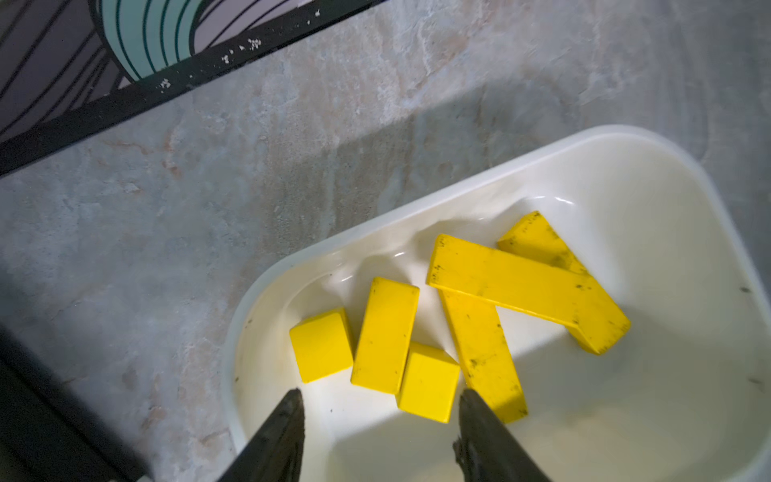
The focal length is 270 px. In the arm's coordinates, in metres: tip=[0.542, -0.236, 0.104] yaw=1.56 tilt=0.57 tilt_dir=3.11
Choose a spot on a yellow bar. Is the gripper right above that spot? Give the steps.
Yellow bar: pixel (523, 285)
Spot straight below the gripper: (379, 352)
Gap right in the image ≈ 0.085 m
Gap up in the image ≈ 0.035 m
Image right, in the arm's axes = (cos(yaw), sin(yaw)) = (cos(1.56), sin(1.56)) = (0.011, 1.000)
Image up, in the arm's axes = (-sin(yaw), cos(yaw)) = (-1.000, 0.011)
Move = gap right * image right + gap up * image up = 0.085 * (0.011, 1.000) + 0.035 * (-1.000, 0.011) = (-0.034, 0.085) m
Target = tip + move = (0.542, -0.236) + (-0.034, 0.085) = (0.508, -0.151) m
Length of the move = sqrt((-0.034)^2 + 0.085^2) = 0.092 m
Lined up (within 0.02 m)? 0.092 >= 0.02, so no
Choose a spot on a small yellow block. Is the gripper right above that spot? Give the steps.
Small yellow block: pixel (392, 303)
Spot straight below the gripper: (379, 352)
Gap right in the image ≈ 0.008 m
Gap up in the image ≈ 0.025 m
Image right, in the arm's axes = (cos(yaw), sin(yaw)) = (cos(1.56), sin(1.56)) = (0.011, 1.000)
Image up, in the arm's axes = (-sin(yaw), cos(yaw)) = (-1.000, 0.011)
Move = gap right * image right + gap up * image up = 0.008 * (0.011, 1.000) + 0.025 * (-1.000, 0.011) = (-0.025, 0.008) m
Target = tip + move = (0.542, -0.236) + (-0.025, 0.008) = (0.517, -0.228) m
Length of the move = sqrt((-0.025)^2 + 0.008^2) = 0.026 m
Lined up (within 0.02 m)? 0.026 >= 0.02, so no
